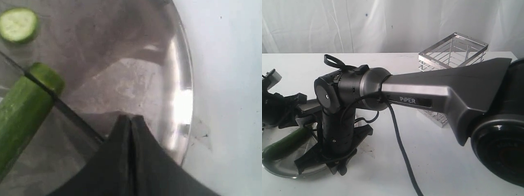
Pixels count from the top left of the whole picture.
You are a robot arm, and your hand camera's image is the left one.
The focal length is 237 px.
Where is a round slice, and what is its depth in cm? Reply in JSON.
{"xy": [19, 24], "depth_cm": 14.9}
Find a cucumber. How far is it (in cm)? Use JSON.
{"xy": [12, 120], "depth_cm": 13.0}
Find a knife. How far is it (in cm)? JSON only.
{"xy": [73, 114], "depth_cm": 17.3}
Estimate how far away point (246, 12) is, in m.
0.322
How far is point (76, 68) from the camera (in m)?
0.175
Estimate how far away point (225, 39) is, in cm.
29.3
